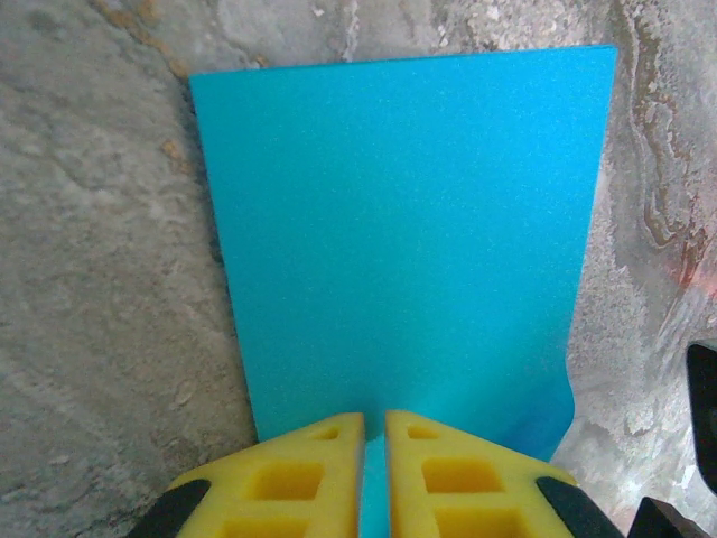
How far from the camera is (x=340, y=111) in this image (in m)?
0.064

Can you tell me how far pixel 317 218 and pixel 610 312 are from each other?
0.121 meters

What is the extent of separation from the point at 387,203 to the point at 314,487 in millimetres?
48

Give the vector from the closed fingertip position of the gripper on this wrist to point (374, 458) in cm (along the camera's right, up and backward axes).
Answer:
(0.1, -0.7, -0.4)

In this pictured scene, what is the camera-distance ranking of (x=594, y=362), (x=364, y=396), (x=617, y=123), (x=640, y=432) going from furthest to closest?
(x=640, y=432), (x=594, y=362), (x=617, y=123), (x=364, y=396)

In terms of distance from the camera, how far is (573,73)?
0.091 meters

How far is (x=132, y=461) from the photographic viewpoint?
6.6 centimetres

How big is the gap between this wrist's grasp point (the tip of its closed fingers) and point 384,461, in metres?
0.011

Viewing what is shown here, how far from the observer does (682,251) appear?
16.7 centimetres

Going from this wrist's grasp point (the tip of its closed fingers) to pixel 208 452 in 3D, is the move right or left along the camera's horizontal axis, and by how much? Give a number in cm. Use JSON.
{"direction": "left", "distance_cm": 2.7}

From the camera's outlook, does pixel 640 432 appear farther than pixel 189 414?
Yes

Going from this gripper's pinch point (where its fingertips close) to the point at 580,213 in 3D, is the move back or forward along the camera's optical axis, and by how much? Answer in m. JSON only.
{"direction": "forward", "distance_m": 0.017}

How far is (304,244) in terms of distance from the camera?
69mm

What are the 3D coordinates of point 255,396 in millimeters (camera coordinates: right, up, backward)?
(-18, -21, -74)

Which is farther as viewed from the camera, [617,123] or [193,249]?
[617,123]

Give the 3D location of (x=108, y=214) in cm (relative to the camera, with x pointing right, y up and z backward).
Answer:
(-3.2, 0.7, -5.4)

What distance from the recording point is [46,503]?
61 millimetres

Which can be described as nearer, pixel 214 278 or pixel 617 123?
pixel 214 278

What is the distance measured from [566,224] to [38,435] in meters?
0.111

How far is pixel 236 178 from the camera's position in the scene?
60mm

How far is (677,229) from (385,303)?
133 millimetres

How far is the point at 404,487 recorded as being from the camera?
6.1cm

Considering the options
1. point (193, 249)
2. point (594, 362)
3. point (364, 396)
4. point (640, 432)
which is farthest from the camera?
point (640, 432)

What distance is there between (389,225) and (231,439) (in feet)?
0.151

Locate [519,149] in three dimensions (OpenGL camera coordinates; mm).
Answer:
(32, 24, -89)

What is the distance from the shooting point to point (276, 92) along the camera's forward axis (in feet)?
0.192
